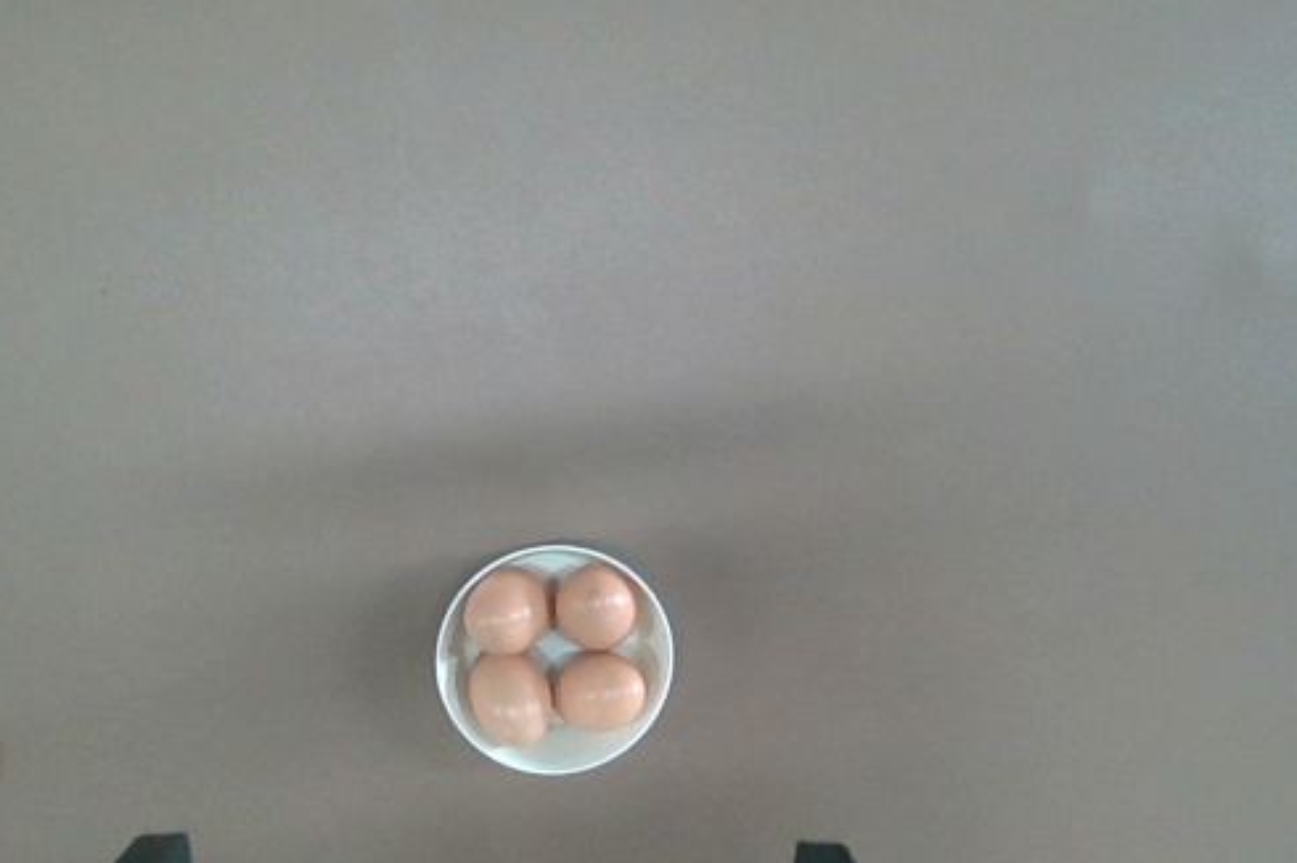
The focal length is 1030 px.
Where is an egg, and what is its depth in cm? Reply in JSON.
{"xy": [602, 686], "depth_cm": 51.8}
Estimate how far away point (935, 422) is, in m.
0.552
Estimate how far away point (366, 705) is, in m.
0.557
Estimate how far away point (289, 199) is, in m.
0.516
